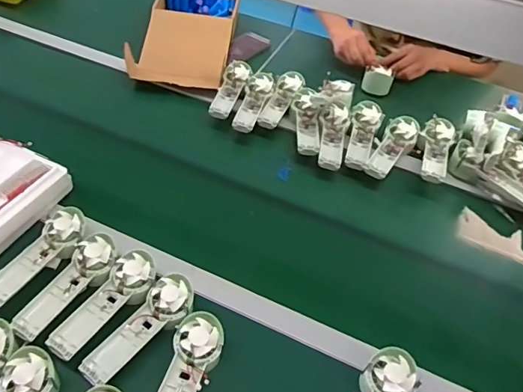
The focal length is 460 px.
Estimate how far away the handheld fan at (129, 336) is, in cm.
60.3
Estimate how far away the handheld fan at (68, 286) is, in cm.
63.4
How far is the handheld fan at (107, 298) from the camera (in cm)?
62.1
